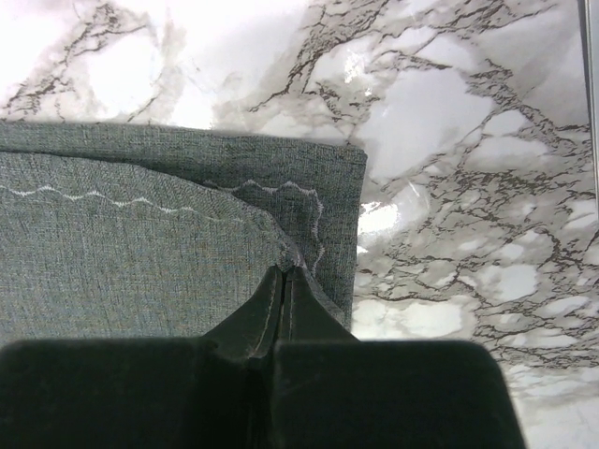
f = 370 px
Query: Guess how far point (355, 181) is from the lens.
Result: about 0.165 meters
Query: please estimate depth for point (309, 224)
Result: about 0.176 meters
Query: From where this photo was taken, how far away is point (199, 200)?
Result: about 0.176 meters
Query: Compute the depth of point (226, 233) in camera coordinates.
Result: about 0.185 meters
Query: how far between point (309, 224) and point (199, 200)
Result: about 0.054 meters
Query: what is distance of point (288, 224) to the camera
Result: about 0.177 meters
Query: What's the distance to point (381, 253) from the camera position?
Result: about 0.181 meters
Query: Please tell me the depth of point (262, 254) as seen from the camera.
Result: about 0.187 meters
